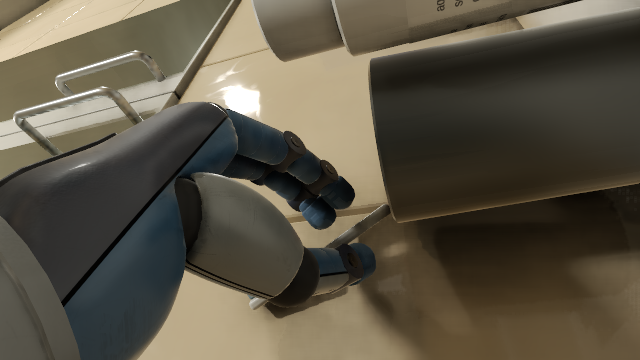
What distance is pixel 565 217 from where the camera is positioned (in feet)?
0.507

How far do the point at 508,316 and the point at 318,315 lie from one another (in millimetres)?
79

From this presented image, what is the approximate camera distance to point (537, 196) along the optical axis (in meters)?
0.126

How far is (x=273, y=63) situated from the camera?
0.359m

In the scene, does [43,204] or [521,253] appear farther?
[521,253]

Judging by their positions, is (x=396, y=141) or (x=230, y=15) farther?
(x=230, y=15)

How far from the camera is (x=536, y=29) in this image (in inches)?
4.76

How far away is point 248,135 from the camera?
4.98 inches

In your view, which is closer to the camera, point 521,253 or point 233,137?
point 233,137

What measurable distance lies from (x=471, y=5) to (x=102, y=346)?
0.379ft

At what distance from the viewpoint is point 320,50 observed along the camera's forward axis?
0.390ft

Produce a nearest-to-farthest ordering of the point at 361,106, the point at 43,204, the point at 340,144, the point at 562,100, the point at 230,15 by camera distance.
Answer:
the point at 43,204 → the point at 562,100 → the point at 340,144 → the point at 361,106 → the point at 230,15

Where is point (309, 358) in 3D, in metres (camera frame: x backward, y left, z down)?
(-0.147, 0.004, 0.076)

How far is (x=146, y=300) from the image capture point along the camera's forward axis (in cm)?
6.3

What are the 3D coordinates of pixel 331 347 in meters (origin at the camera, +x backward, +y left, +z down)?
(-0.147, -0.005, 0.071)

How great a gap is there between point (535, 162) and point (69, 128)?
1.473 feet

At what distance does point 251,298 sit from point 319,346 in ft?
0.124

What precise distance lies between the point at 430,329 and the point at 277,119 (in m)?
0.198

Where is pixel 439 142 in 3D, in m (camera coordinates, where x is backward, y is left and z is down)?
(-0.115, -0.040, -0.012)

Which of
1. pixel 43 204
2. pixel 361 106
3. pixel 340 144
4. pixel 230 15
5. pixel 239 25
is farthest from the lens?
pixel 230 15

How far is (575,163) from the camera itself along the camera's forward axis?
11.2 cm

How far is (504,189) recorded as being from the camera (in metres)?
0.121

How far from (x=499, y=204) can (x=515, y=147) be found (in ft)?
0.094
